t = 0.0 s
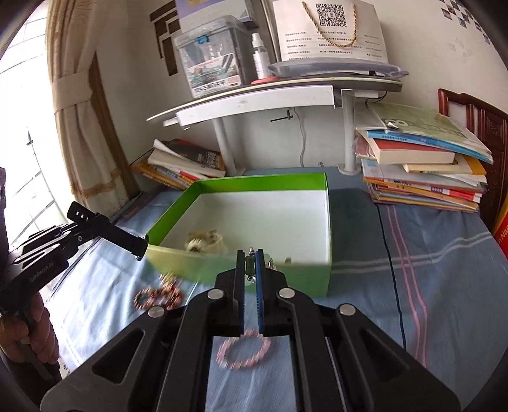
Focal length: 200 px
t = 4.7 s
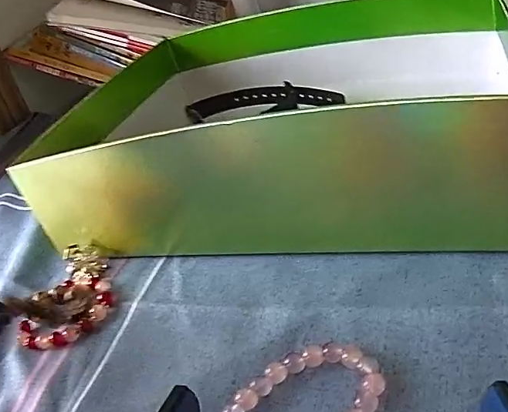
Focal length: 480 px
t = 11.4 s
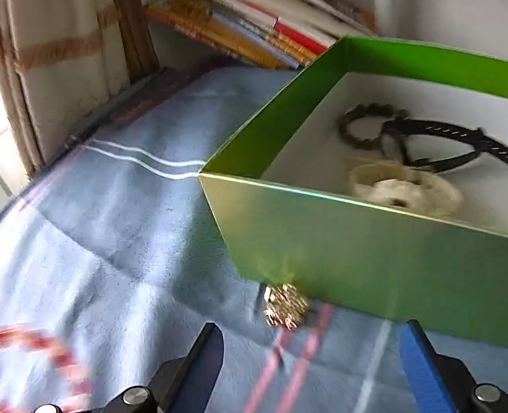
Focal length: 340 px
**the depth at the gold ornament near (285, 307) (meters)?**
0.157 metres

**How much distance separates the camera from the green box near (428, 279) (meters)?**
0.113 metres

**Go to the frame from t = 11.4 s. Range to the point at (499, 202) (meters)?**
0.180 metres

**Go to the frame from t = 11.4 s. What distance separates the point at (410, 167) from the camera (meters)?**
0.191 metres

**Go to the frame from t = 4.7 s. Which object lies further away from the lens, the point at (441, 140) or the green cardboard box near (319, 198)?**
the green cardboard box near (319, 198)

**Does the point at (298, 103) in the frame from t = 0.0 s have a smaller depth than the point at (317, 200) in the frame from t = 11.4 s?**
no

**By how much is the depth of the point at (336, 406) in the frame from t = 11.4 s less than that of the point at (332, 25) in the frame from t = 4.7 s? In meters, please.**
0.221 metres

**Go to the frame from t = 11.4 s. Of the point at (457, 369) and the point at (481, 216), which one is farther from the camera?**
the point at (481, 216)

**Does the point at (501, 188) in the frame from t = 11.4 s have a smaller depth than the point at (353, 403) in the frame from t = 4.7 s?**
no

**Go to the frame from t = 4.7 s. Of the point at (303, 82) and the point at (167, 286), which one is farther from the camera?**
the point at (303, 82)

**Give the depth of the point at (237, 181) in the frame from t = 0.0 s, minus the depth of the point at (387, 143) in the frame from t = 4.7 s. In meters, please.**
0.220 metres

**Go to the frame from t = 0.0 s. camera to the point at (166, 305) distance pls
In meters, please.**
0.242 metres

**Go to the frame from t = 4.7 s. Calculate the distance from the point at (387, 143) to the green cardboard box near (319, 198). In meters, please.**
0.040 metres

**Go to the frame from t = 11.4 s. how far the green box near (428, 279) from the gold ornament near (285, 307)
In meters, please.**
0.070 metres

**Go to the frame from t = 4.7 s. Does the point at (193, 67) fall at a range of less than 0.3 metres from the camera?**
no

